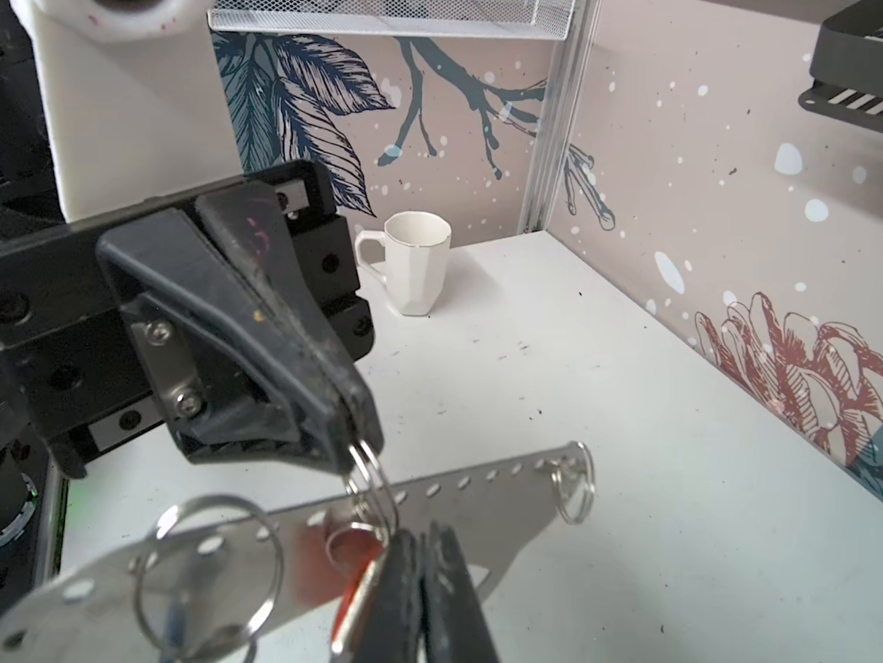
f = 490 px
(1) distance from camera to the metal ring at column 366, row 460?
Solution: Around 9 centimetres.
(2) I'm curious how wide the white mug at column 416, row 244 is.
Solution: Around 11 centimetres.
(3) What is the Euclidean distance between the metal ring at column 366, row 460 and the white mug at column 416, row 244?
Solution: Around 50 centimetres.
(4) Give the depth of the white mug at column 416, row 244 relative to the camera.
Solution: Around 59 centimetres.
